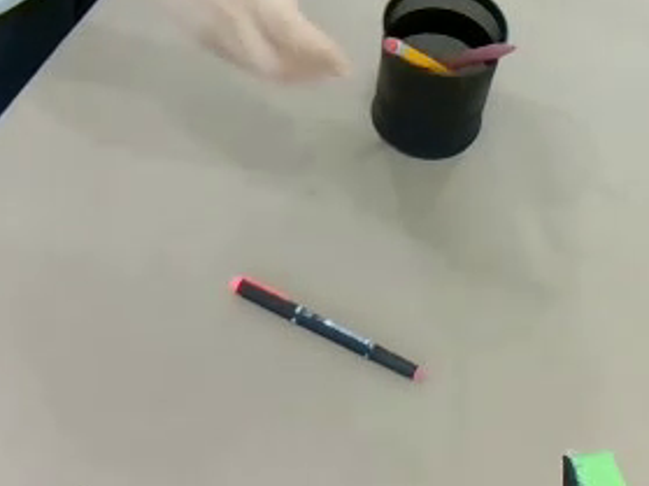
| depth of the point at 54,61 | 63.9 centimetres |
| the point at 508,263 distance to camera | 56.7 centimetres |
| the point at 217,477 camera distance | 49.9 centimetres |
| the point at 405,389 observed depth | 52.7 centimetres |
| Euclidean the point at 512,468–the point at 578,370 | 8.1 centimetres |
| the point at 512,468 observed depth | 50.5 centimetres |
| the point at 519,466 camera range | 50.6 centimetres |
